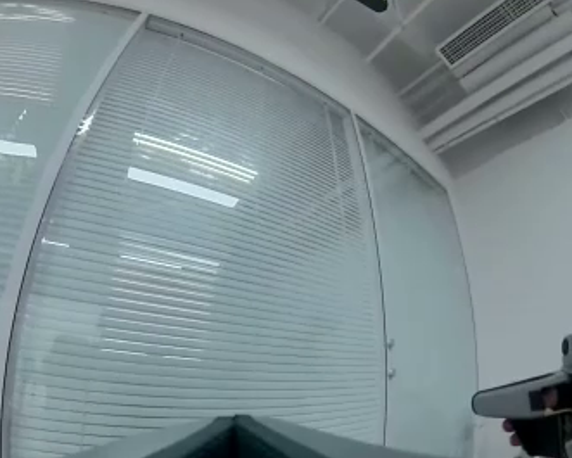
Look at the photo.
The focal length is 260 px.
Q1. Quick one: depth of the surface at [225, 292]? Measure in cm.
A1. It's 52.2 cm away.

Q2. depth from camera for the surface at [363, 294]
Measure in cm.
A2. Looks like 78.3 cm.

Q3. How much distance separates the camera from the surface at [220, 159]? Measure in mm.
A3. 656 mm.

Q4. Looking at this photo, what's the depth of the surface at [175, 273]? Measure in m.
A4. It's about 0.475 m away.

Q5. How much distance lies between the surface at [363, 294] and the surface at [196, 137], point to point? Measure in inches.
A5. approx 25.4 in

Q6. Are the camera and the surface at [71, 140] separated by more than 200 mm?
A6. yes

